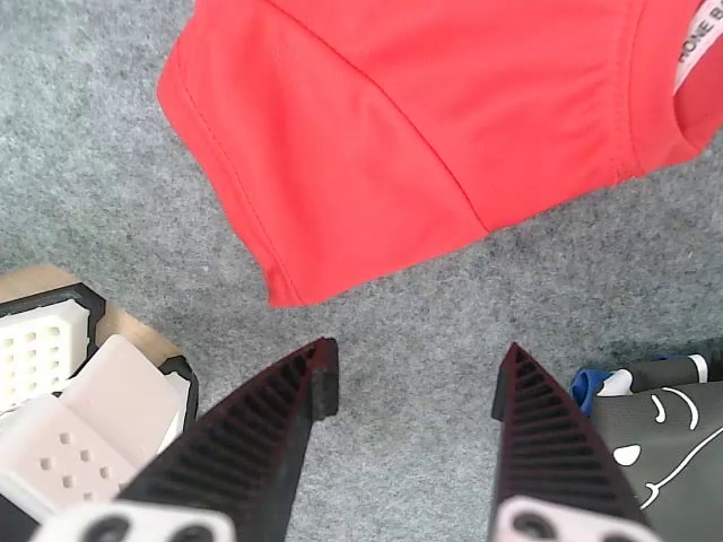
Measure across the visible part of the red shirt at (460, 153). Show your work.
Physical size ≈ 19.4 cm
Edge pixels: (193, 153), (696, 153)
Size in pixels = 696 − 193 = 503 px
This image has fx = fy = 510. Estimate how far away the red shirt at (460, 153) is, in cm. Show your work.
Depth = focal length × physical size / size in pixels = 510 × 19.4 / 503 = 19.7 cm
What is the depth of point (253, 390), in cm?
10.8
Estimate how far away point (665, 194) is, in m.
0.209
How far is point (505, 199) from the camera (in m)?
0.209
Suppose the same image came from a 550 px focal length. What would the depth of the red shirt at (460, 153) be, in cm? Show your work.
Depth = focal length × physical size / size in pixels = 550 × 19.4 / 503 = 21.2 cm
